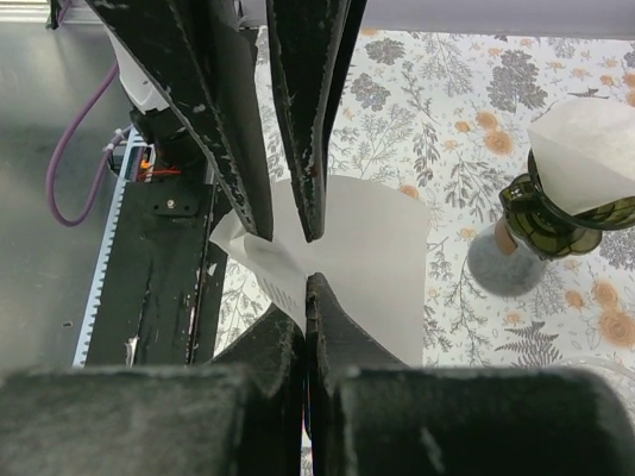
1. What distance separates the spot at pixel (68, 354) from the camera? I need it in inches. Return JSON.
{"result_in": 20.5}
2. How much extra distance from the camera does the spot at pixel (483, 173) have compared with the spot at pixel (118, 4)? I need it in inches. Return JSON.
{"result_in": 21.6}
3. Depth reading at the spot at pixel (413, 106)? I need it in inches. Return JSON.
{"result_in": 26.8}
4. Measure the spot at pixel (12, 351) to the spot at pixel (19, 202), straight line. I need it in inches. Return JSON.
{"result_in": 7.8}
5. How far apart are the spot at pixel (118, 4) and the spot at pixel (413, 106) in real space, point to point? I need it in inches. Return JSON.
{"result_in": 25.2}
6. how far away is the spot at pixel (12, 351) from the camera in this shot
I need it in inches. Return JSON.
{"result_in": 20.5}
